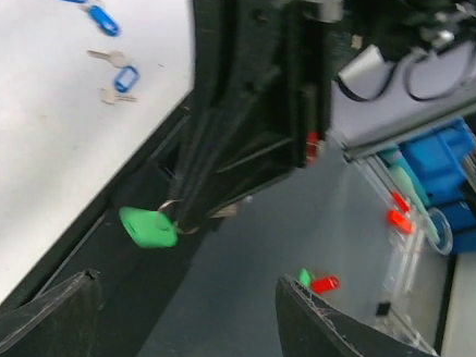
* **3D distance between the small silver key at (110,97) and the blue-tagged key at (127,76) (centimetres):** 4.6
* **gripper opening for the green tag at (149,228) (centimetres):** 2.6
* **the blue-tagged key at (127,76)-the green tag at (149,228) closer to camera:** green tag
